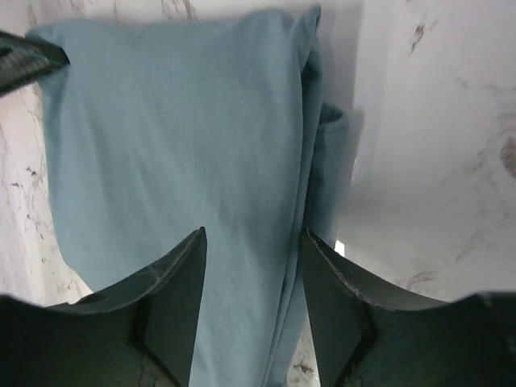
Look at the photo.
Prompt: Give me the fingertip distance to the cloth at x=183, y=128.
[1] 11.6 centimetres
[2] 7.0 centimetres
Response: 2

